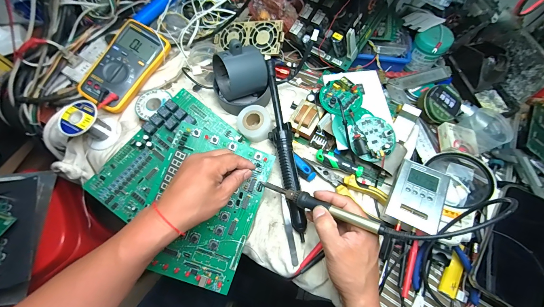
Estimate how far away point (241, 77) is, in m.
0.395
